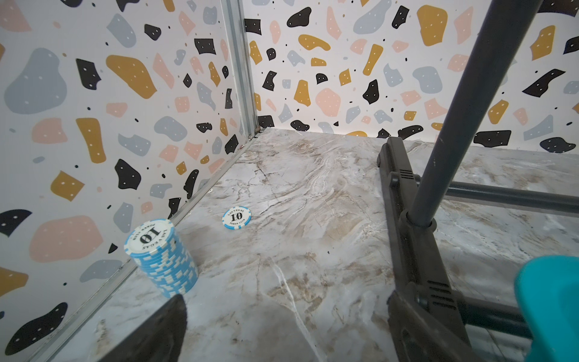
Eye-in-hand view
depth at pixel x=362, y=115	43.6 centimetres.
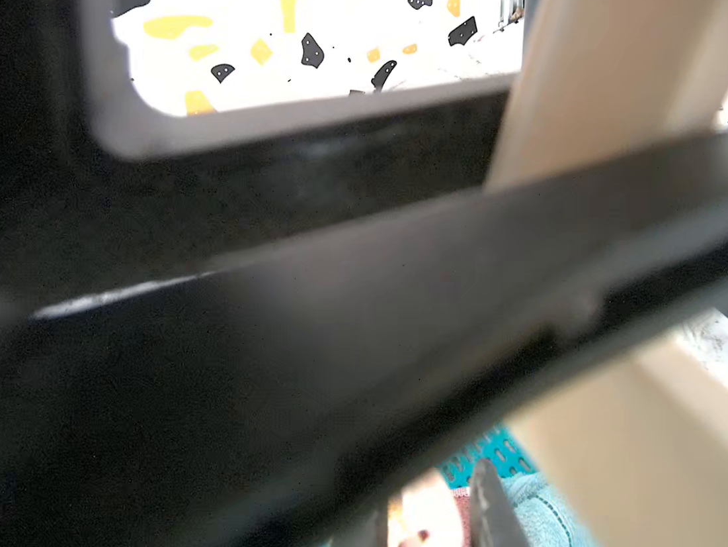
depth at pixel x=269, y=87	57.2 centimetres.
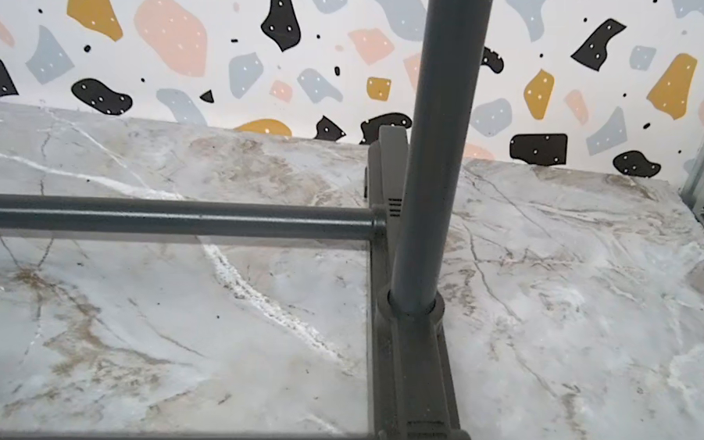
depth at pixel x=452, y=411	19.6 centimetres.
